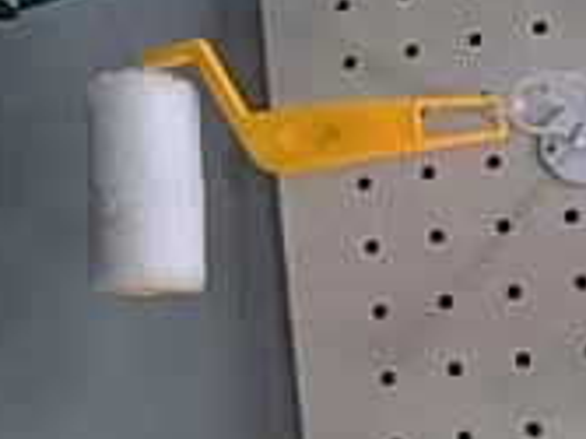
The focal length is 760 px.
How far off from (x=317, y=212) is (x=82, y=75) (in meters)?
0.161

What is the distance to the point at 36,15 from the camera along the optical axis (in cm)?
44.0

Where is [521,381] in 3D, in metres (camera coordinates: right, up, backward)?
(0.095, -0.067, -0.304)

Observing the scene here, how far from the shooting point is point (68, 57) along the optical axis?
1.407ft

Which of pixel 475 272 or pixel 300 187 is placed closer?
pixel 475 272

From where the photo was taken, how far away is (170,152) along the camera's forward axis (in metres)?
0.286

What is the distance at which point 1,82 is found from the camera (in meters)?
0.436

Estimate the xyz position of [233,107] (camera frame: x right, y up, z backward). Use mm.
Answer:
(-21, 40, -288)

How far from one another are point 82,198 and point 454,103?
0.218 m

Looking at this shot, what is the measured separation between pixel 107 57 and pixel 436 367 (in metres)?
0.240

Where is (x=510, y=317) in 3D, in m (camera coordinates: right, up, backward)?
(0.092, -0.041, -0.311)

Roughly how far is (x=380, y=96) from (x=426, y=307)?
99 millimetres

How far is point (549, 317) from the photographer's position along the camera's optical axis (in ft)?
1.007

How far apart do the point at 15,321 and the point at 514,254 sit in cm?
25.3

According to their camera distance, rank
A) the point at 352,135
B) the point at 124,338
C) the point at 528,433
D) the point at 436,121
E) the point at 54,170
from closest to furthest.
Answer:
the point at 352,135
the point at 528,433
the point at 436,121
the point at 124,338
the point at 54,170

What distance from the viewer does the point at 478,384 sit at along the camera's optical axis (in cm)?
30.8

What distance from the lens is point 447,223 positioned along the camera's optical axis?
0.328 meters

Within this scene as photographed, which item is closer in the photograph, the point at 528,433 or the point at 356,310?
the point at 528,433

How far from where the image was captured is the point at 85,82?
1.387 ft

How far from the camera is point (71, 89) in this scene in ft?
1.391

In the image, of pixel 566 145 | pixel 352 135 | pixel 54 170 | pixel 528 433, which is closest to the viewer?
pixel 352 135

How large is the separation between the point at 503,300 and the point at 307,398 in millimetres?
95

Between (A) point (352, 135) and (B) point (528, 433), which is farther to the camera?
(B) point (528, 433)
